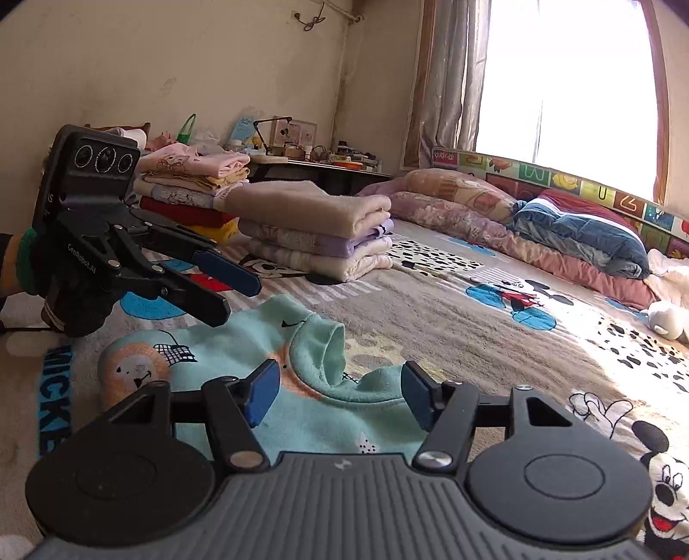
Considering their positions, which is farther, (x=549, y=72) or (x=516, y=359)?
(x=549, y=72)

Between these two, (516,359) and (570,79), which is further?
(570,79)

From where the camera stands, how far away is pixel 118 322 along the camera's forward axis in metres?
0.280

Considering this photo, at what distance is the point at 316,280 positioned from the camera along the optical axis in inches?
18.99

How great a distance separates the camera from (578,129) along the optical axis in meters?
1.116

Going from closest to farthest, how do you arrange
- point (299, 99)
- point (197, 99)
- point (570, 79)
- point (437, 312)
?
1. point (437, 312)
2. point (570, 79)
3. point (197, 99)
4. point (299, 99)

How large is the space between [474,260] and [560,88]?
4.099 feet

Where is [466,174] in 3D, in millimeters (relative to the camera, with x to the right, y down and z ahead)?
(630, -583, 1447)

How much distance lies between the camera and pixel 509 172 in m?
1.399

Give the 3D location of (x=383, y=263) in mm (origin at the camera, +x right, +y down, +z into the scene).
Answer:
(80, -51, 598)

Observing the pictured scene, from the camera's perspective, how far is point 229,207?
522 mm

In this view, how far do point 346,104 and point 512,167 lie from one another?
1.415 metres

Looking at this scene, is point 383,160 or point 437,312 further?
point 383,160

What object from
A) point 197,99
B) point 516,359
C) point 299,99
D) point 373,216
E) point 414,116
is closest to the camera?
point 516,359

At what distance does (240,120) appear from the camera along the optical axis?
1750 mm

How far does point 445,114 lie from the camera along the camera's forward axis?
4.987 ft

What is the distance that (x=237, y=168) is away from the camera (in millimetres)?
610

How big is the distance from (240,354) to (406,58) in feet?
7.554

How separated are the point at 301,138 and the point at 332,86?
22.46 inches

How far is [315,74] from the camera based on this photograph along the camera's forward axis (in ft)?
6.651

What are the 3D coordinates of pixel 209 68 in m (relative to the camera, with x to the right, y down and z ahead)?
(-0.812, -1.375, 1.512)

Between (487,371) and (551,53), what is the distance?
1.823m

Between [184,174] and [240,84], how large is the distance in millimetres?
1642
